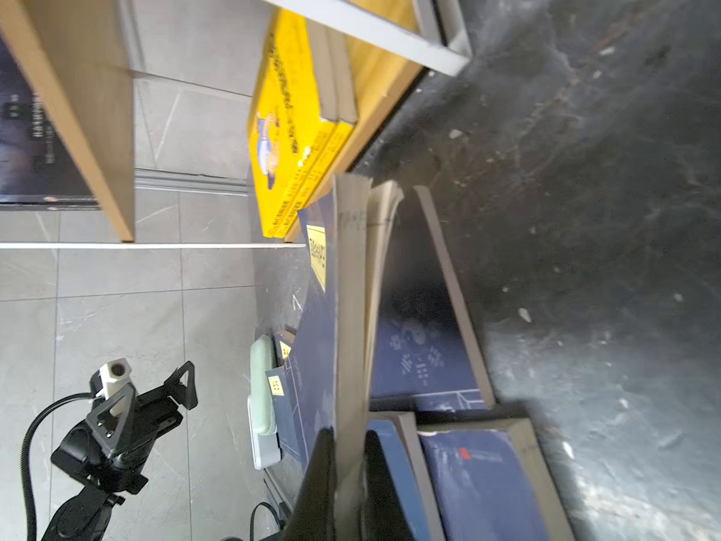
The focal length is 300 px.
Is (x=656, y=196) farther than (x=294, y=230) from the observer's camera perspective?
No

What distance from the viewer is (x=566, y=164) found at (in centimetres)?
13.2

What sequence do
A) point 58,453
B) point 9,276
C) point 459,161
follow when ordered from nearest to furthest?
point 459,161
point 58,453
point 9,276

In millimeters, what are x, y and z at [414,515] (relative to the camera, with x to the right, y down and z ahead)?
(34, 145, 193)

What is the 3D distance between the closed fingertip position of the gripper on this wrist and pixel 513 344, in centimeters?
10.3

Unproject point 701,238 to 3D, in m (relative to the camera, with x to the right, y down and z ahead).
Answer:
(0.107, -0.009, 0.100)

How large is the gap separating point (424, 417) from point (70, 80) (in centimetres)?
27.3

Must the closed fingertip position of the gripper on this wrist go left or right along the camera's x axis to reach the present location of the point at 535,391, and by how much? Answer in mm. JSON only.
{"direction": "right", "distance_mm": 87}

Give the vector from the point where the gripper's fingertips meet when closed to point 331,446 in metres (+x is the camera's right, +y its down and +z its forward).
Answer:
(-0.003, -0.010, -0.020)

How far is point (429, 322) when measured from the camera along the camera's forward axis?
19.3 centimetres

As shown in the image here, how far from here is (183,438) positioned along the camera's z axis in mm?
725

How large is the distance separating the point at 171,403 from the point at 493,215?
1.919 ft

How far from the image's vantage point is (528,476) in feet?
0.440

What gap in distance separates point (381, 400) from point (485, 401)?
0.348ft

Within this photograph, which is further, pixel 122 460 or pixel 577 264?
pixel 122 460

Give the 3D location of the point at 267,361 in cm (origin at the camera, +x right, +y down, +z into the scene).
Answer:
(-18.3, 16.7, 59.0)

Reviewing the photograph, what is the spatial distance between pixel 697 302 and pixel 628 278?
1.8 centimetres

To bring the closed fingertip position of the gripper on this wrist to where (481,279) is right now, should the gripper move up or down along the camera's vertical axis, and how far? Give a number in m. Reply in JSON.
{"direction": "up", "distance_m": 0.046}

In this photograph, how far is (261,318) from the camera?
2.415ft

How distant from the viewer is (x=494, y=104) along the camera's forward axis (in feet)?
0.526

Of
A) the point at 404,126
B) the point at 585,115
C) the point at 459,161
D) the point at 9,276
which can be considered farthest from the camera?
the point at 9,276

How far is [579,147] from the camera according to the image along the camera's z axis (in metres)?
0.128

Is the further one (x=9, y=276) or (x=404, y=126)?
(x=9, y=276)

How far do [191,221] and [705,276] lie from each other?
0.951m

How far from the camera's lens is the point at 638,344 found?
0.113 metres

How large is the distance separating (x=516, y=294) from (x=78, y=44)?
273 millimetres

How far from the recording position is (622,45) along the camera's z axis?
0.115m
